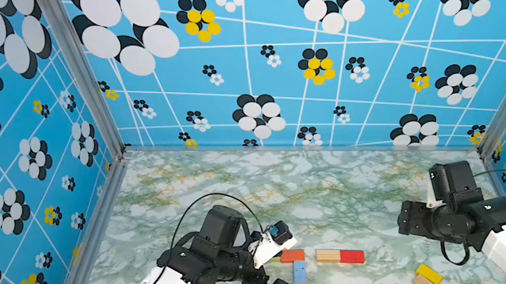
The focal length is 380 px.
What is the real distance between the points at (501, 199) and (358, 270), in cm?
44.8
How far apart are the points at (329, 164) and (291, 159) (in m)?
0.118
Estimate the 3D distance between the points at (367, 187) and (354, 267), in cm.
26.6
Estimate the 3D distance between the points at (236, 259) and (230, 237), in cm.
5.0
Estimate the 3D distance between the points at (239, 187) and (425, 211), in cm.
56.0
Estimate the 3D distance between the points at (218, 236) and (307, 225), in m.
0.451
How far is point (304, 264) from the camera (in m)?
0.967
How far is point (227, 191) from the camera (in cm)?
111.9
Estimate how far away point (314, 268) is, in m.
0.968
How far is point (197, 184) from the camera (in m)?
1.145
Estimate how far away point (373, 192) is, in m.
1.120
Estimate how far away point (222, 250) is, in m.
0.682
